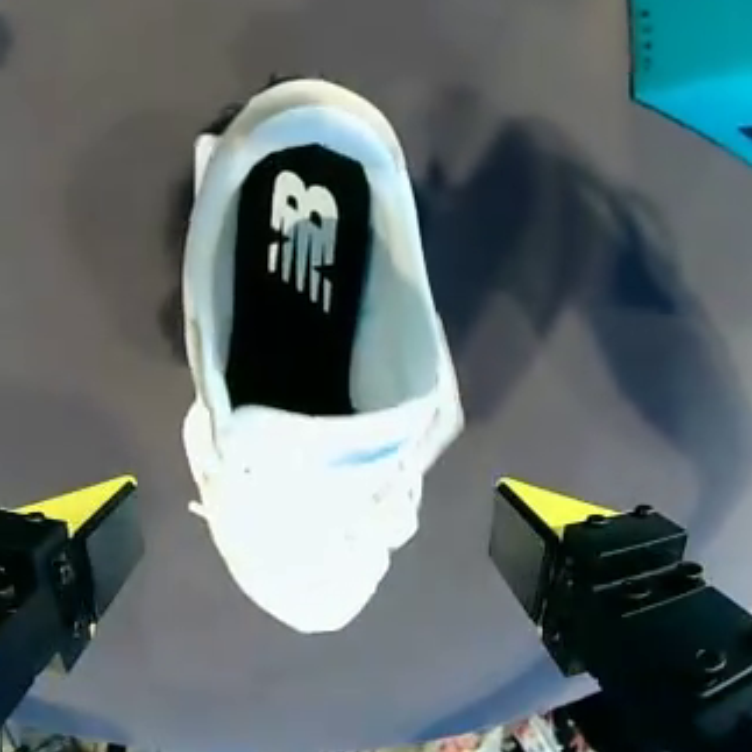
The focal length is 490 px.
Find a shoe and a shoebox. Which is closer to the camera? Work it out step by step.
Shoe: at (324, 320), depth ≈ 22.1 cm
Shoebox: at (701, 50), depth ≈ 19.6 cm
Comparison: 19.6 < 22.1
Closer: shoebox
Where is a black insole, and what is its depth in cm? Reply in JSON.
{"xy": [303, 201], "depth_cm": 20.7}
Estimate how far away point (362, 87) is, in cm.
24.3
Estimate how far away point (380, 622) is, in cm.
31.7
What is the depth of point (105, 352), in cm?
25.0
